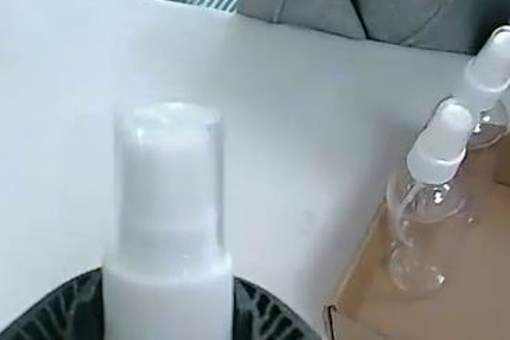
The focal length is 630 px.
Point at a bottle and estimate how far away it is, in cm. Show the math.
Position in the image: (425, 191)
Opposite edges: (386, 195), (465, 199)
Span in pixels = sqrt((465 - 386)^2 + (199 - 195)^2) = 79 px
True span ≈ 4.0 cm
Distance = focal length * true span / span in pixels = 630 * 4.0 / 79 = 31.9 cm
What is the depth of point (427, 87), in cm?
47.5
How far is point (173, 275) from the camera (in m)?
0.12
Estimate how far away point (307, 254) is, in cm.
41.9
